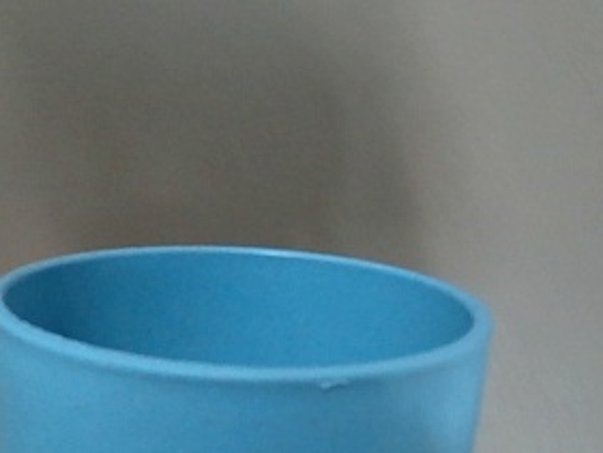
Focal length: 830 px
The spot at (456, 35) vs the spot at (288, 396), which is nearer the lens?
Should be the spot at (288, 396).
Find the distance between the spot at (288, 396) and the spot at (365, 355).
Estimated: 7.2cm.
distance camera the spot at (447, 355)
Somewhere near 12.5cm.
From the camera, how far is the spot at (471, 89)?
Roughly 26.3cm from the viewpoint.
